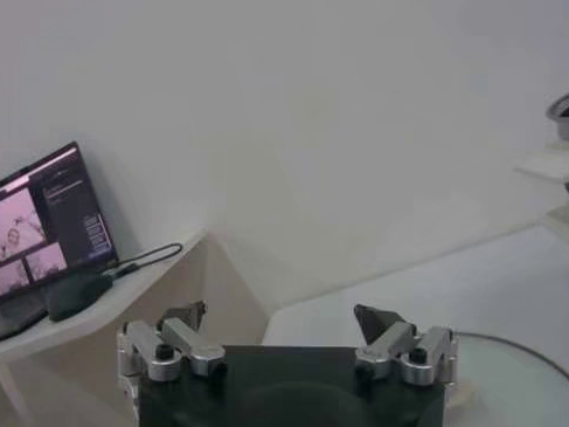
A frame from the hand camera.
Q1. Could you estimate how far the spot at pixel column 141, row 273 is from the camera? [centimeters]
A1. 55.9 cm

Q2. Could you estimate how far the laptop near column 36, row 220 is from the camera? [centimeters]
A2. 76.2 cm

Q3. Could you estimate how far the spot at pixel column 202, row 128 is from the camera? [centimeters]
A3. 69.5 cm

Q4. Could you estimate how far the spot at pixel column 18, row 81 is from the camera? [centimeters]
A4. 73.0 cm

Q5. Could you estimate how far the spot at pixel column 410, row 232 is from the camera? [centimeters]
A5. 67.9 cm

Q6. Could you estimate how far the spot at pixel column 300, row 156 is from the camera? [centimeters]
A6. 67.9 cm

